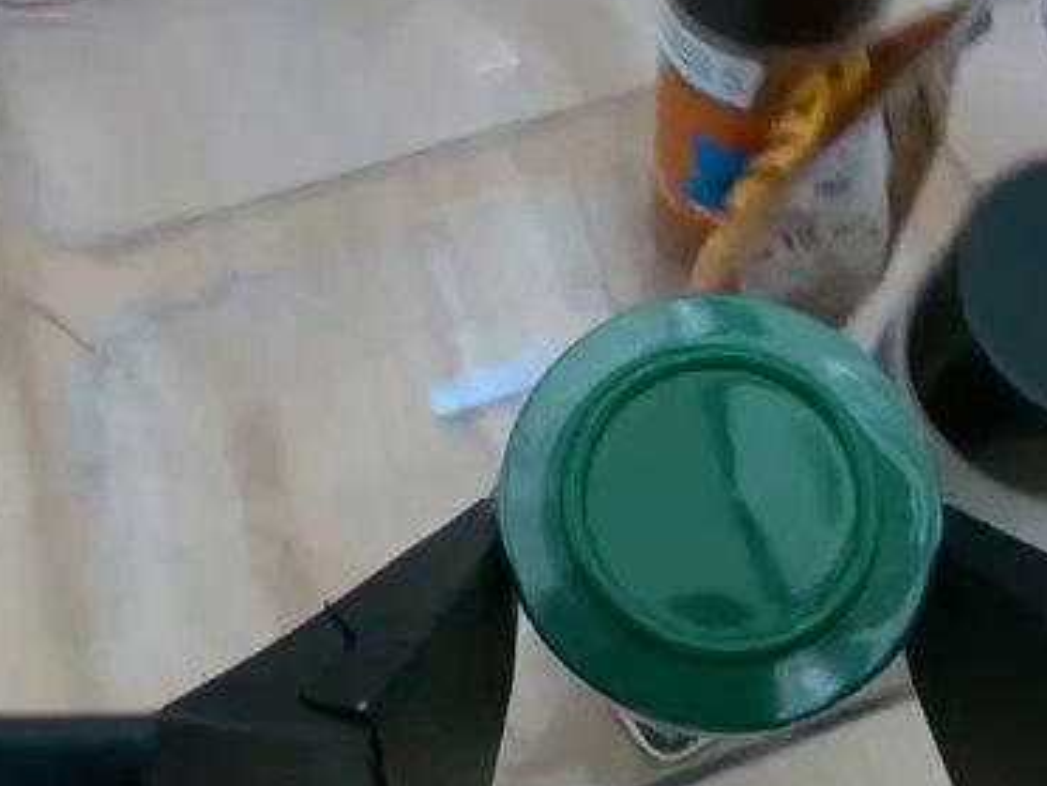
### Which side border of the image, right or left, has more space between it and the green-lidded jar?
left

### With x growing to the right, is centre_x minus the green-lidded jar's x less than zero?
yes

